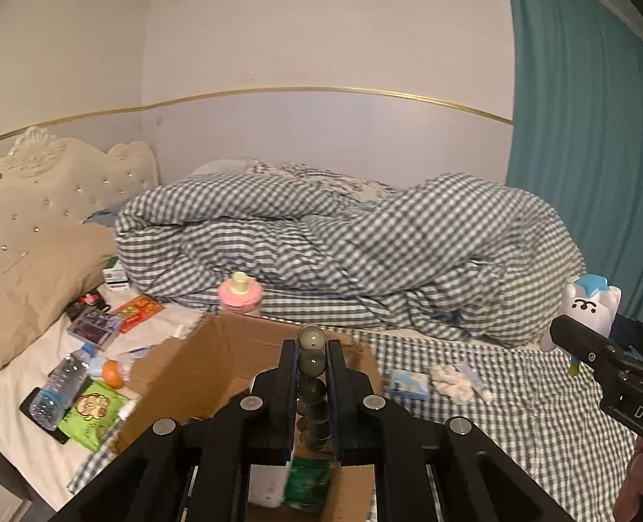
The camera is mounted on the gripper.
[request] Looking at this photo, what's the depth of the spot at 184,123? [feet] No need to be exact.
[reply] Around 4 ft
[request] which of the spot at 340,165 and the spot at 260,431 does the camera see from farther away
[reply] The spot at 340,165
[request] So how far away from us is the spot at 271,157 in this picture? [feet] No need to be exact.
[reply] Around 5 ft
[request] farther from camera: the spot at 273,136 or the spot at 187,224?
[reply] The spot at 273,136
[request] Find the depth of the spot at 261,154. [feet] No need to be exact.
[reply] Around 5 ft
